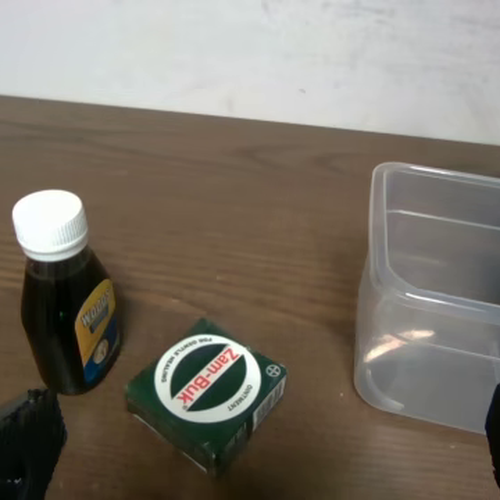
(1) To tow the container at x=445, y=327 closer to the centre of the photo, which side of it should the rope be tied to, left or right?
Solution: left
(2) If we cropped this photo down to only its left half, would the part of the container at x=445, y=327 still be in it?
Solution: no
